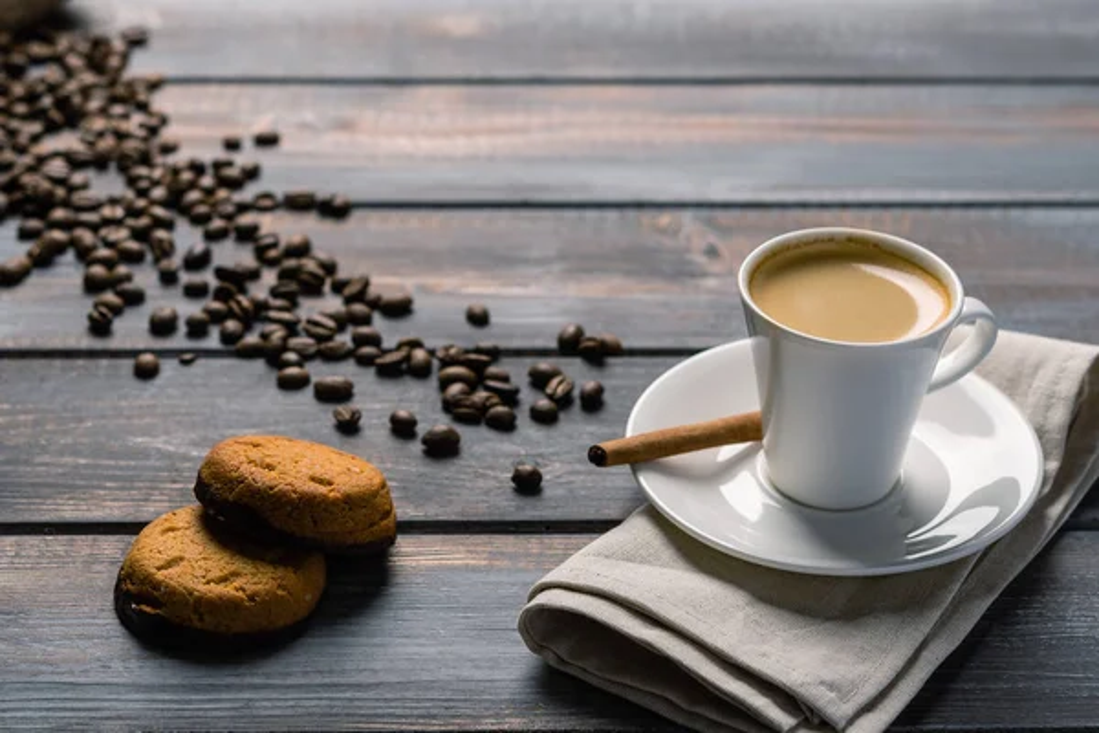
the round cookie at pixel [213, 585] distance to camera: 66.0 centimeters
direct distance the white saucer at pixel [872, 539]–the white coffee cup at pixel [852, 385]: 4.8 centimeters
the white saucer range from camera: 67.2 centimeters
estimated depth of the white coffee cup: 65.9 centimeters
the round cookie at pixel [213, 585] → the cup handle at pixel [969, 345] length: 23.7 centimeters
